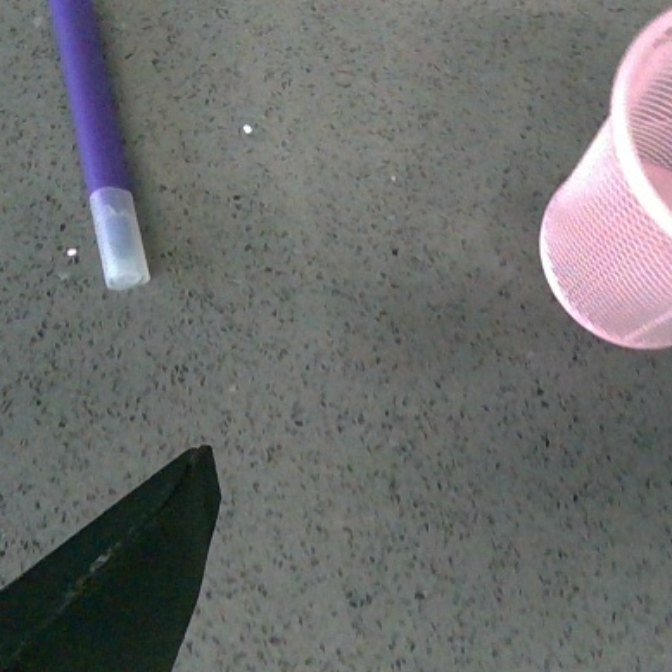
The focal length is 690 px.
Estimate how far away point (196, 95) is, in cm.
27.8
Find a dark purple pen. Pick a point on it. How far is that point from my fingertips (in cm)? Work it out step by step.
Where the fingertips would meet: at (486, 476), depth ≈ 10.2 cm
Dark purple pen: at (71, 6), depth ≈ 27.0 cm
Forward = object depth - fingertip depth = 27.0 - 10.2 = 16.8 cm
Right of the fingertips ≈ -14.9 cm
Down from the fingertips ≈ -15.0 cm
Total distance = √(forward² + right² + down²) = √(16.8² + (-14.9)² + (-15.0)²) = 27.0 cm
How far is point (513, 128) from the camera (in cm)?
28.8
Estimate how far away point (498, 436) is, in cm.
25.0
